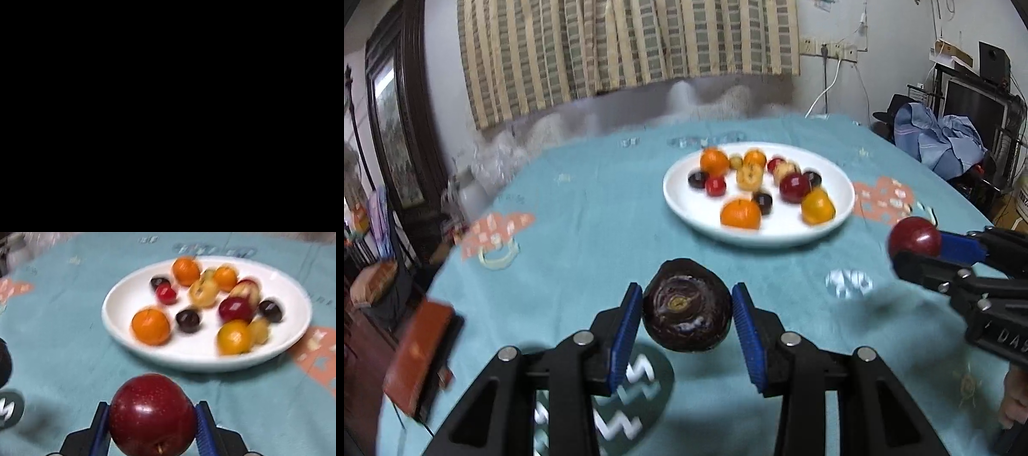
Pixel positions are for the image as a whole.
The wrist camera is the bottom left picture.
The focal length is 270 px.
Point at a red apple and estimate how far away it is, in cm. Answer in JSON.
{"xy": [152, 418], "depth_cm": 10.3}
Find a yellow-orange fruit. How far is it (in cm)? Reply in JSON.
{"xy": [233, 337], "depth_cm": 24.3}
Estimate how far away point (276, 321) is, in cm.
29.8
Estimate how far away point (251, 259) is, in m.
0.462
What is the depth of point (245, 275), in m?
0.387
